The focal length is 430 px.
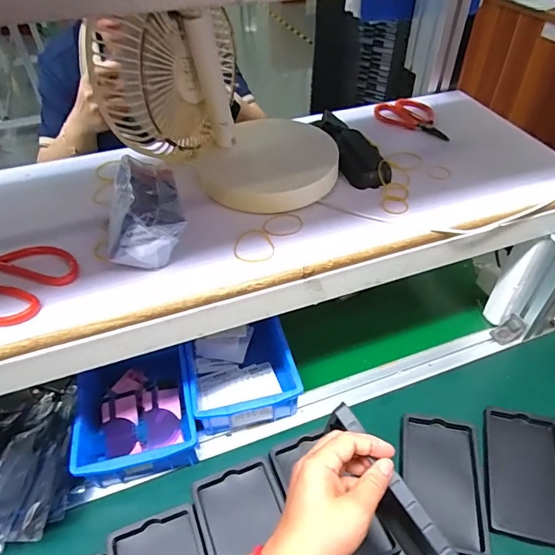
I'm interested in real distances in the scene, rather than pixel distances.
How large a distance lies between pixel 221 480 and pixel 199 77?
445 millimetres

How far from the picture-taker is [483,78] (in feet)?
7.453

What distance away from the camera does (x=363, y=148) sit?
0.552 meters

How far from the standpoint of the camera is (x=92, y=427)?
517 mm

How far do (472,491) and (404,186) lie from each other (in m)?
0.363

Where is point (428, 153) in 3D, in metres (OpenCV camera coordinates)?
(0.198, -0.160, 0.575)

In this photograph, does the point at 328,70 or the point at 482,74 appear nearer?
the point at 328,70

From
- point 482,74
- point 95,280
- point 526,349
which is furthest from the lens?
point 482,74

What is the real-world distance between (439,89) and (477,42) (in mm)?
1883

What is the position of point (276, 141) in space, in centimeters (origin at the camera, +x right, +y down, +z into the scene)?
(0.0, -15.9, 53.6)

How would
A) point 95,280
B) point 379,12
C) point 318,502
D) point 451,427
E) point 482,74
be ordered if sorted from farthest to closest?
point 482,74
point 379,12
point 451,427
point 95,280
point 318,502

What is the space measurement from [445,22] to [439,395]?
0.530 m

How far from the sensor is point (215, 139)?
53.2cm

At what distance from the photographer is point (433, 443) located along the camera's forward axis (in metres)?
0.510

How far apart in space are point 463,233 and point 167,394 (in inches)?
16.07

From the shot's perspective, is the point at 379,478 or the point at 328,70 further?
the point at 328,70

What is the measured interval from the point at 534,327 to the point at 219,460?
0.485 meters

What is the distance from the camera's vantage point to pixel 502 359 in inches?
23.69

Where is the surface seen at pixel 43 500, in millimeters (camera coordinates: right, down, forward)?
(-241, 230, 433)

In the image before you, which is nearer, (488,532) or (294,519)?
(294,519)

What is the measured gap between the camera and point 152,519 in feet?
1.462

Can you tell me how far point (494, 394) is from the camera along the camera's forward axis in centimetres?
56.3

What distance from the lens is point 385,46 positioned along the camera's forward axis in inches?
39.70
